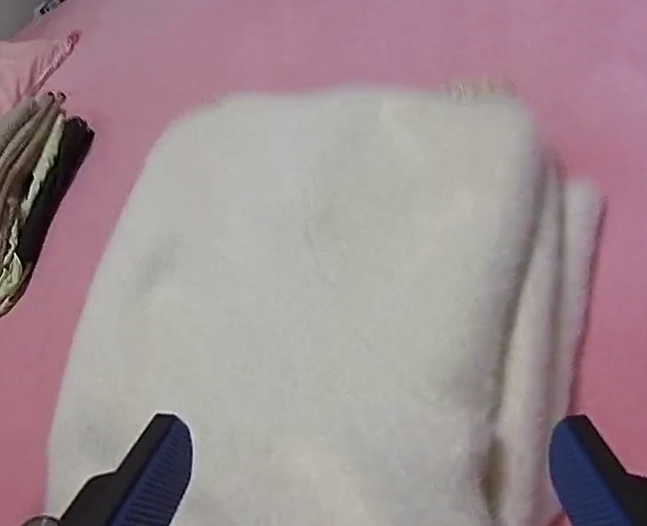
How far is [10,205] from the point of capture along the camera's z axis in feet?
1.800

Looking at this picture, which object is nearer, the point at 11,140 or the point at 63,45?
the point at 11,140

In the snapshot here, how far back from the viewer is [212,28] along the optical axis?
2.050ft

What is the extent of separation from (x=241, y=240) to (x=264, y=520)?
15.2 cm

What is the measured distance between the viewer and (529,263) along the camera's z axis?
0.754 feet

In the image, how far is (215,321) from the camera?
0.896ft

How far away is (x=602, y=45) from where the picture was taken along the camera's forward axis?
294mm

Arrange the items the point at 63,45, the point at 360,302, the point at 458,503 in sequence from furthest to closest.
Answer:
1. the point at 63,45
2. the point at 360,302
3. the point at 458,503

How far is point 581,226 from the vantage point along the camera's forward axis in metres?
0.230

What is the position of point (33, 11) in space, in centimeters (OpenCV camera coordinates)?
(-137.7, -116.2, 205.4)

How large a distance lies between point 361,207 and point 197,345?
0.357ft

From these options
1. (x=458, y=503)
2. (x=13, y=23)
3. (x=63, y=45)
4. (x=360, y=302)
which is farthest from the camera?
(x=13, y=23)

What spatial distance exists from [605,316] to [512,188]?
0.241ft

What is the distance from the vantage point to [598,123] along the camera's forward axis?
0.872ft

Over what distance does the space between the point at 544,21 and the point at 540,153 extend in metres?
0.151

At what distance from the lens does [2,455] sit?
14.97 inches

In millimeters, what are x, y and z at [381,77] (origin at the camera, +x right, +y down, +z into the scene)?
(41, -139, 385)

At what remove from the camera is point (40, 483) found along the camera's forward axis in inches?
13.23

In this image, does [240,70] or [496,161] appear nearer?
[496,161]

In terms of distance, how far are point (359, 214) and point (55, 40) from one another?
47.25 inches

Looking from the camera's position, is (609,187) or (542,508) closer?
(542,508)

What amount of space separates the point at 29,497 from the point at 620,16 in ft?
1.797

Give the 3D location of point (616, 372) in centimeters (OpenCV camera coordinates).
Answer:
(12.1, 4.5, 19.7)
